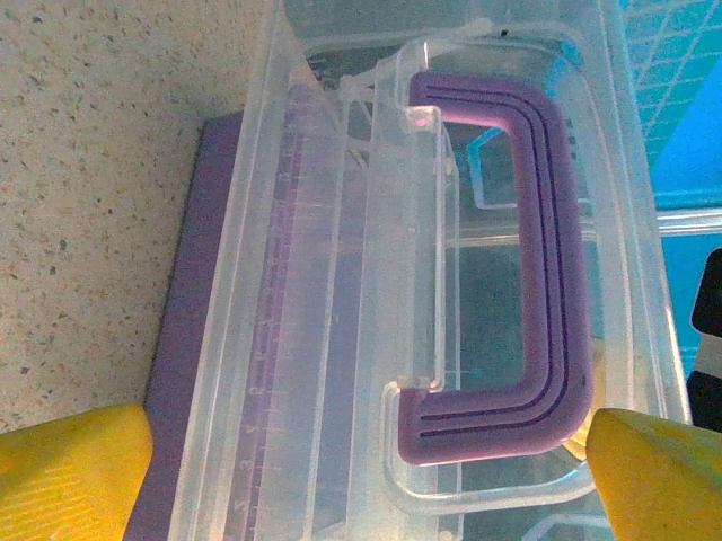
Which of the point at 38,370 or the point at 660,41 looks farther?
the point at 660,41

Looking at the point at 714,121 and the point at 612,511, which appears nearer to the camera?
the point at 612,511

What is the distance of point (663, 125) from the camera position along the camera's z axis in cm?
53.9

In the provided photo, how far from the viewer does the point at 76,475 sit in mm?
71

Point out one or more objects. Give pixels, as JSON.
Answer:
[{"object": "purple handle", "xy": [542, 282]}]

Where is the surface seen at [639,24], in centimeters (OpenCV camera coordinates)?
(26.2, -23.2, 40.9)

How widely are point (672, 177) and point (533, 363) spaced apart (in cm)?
68.1

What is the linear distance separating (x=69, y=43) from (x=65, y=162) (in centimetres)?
5.3

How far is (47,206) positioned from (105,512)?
0.478ft

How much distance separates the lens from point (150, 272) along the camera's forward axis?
0.755 feet

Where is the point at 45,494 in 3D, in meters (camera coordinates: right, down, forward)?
(-0.047, 0.034, 0.065)

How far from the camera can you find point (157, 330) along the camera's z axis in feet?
0.767

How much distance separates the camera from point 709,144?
56.3cm

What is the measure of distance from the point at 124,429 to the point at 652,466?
96 mm

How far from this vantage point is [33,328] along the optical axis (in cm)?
17.1

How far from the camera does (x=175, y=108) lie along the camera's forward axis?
253mm

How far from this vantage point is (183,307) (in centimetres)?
23.7

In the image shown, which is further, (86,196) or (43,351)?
(86,196)
